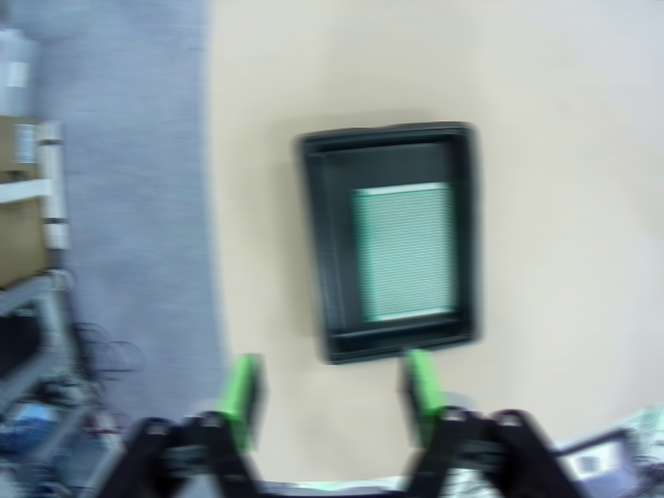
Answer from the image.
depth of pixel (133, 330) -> 1267 mm
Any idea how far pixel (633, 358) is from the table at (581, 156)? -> 287 mm
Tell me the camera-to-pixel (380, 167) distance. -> 300 mm
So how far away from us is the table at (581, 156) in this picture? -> 305 mm
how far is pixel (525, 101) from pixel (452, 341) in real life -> 230 mm
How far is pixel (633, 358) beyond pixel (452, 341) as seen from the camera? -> 53 mm
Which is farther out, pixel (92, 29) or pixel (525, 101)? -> Pixel (92, 29)
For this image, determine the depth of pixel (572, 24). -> 272 mm
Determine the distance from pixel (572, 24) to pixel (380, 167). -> 265 mm
